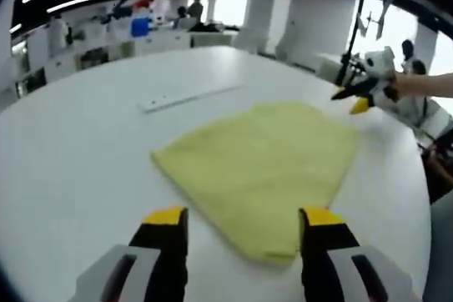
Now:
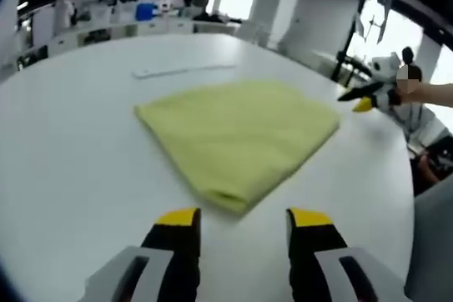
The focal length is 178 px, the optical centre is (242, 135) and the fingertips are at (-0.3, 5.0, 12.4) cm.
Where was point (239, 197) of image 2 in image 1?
[287, 255]
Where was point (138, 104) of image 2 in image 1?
[154, 151]
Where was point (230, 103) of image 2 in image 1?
[250, 138]
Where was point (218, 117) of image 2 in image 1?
[242, 159]
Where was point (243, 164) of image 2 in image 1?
[279, 214]
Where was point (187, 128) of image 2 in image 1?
[214, 179]
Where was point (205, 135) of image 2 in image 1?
[235, 185]
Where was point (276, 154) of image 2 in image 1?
[307, 194]
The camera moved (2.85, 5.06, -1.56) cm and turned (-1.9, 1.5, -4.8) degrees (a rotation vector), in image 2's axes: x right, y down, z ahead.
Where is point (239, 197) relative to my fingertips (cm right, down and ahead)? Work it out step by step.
Same point in image 1: (287, 255)
Lens distortion: too large to triangulate
Estimated depth ~ 15.7 cm
Right of the camera ~ -0.3 cm
Down from the camera ~ 5.8 cm
From the fingertips = (right, down, depth) - fingertips = (-0.3, 5.8, 15.7) - (-0.3, 5.0, 12.4) = (0.0, 0.8, 3.3) cm
Between the fingers? no
